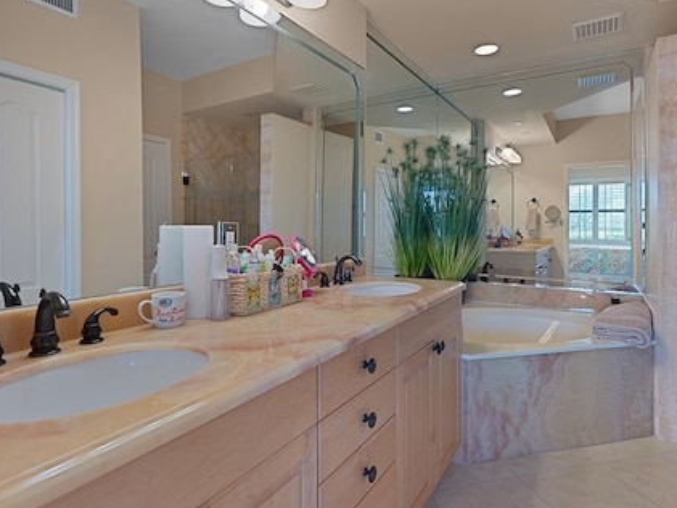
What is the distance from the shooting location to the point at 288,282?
1527mm

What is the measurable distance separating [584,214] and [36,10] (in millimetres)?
3512

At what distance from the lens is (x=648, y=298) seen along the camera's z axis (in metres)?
2.68

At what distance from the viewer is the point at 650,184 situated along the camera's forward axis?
2.60m

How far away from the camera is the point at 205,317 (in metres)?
1.26

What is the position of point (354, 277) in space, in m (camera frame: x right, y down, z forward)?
(0.08, 0.11, 2.23)

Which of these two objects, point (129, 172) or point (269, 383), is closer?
point (269, 383)

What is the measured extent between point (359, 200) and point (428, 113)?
137 centimetres

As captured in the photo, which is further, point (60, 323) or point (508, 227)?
point (508, 227)

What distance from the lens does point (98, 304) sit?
112 centimetres

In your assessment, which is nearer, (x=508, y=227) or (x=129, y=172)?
(x=129, y=172)

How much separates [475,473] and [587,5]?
2420 millimetres

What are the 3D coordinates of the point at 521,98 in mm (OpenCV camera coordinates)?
(1465, -1248, 3344)

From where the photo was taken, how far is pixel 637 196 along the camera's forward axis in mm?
2860

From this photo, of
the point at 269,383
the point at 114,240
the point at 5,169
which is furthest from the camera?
the point at 114,240

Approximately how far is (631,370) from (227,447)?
2.52 meters

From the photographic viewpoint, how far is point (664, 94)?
2.37 metres

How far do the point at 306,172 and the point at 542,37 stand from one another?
5.65 feet

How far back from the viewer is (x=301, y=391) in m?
0.94

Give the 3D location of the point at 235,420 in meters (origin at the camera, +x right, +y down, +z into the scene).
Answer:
(-0.18, 0.29, 0.76)

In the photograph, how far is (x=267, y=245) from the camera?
1745mm

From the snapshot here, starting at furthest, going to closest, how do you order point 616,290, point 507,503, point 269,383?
point 616,290 > point 507,503 > point 269,383

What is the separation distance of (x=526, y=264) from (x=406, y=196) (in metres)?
1.31
